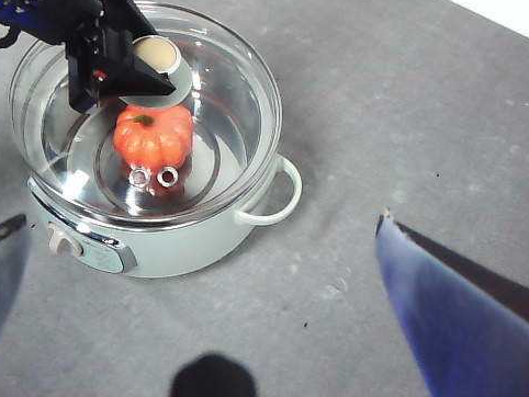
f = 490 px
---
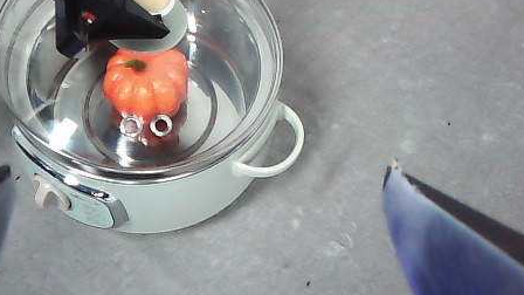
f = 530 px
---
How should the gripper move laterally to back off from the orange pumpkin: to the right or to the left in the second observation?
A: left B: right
B
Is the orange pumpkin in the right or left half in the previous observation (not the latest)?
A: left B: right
A
